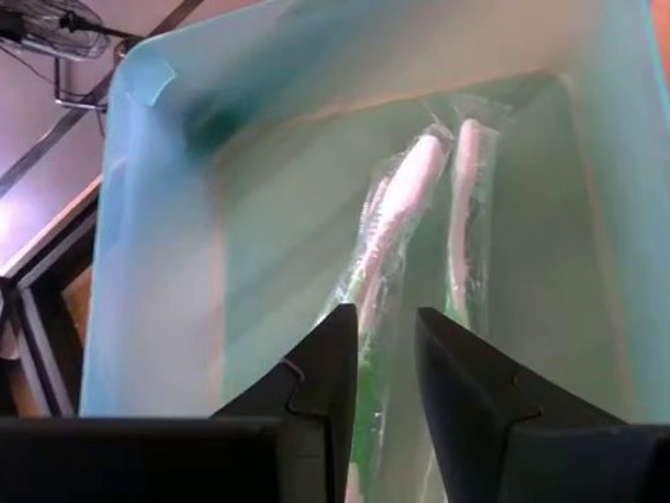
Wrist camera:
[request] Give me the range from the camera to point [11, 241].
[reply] 158.9 centimetres
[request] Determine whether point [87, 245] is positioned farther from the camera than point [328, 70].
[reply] yes
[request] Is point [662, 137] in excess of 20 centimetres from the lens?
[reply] no
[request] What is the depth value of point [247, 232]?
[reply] 22.2 centimetres
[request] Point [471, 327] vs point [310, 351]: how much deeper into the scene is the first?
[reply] 9.6 centimetres
